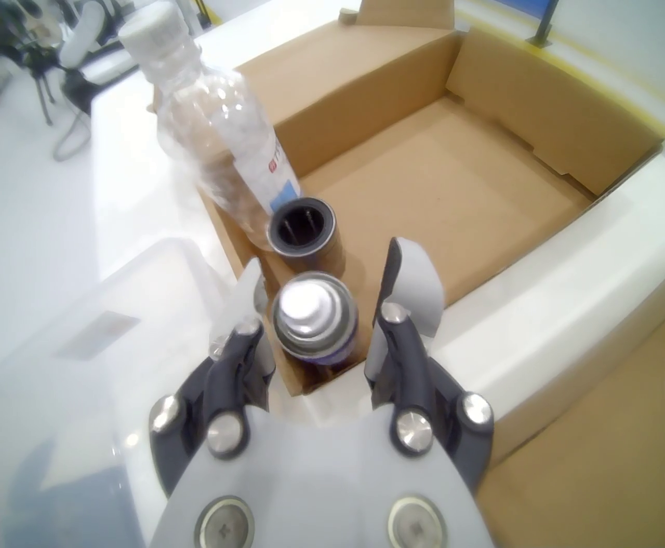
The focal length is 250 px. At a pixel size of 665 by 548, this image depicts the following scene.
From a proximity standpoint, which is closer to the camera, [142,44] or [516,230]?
[142,44]

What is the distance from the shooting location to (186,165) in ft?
0.49

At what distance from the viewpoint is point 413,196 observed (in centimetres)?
24.7

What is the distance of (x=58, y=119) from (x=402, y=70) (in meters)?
3.40

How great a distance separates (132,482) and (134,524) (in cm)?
3.1

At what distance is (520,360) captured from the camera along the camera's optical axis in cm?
17.7

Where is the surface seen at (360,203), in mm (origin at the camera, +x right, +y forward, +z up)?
(36, 256, 64)

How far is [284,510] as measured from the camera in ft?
0.15

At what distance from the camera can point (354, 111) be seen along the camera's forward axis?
0.26 metres

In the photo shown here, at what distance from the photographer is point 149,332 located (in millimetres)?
246

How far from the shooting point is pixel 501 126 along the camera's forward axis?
25.8cm

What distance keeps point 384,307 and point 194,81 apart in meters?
0.14

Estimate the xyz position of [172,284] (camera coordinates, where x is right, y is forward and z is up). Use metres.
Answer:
(-0.163, 0.265, -0.020)

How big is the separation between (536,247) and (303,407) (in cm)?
23.5

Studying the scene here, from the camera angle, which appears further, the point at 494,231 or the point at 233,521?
the point at 494,231

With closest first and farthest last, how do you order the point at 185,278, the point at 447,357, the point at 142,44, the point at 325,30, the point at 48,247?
the point at 142,44 → the point at 447,357 → the point at 185,278 → the point at 325,30 → the point at 48,247

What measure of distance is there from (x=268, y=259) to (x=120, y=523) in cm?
25.2

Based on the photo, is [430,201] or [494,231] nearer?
[494,231]

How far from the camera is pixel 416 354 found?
0.07 m

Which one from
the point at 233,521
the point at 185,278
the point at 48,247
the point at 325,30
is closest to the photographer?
the point at 233,521

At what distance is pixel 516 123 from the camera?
238 millimetres

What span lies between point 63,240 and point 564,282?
2193mm

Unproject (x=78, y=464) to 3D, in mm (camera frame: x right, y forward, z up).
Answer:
(-226, 207, -183)
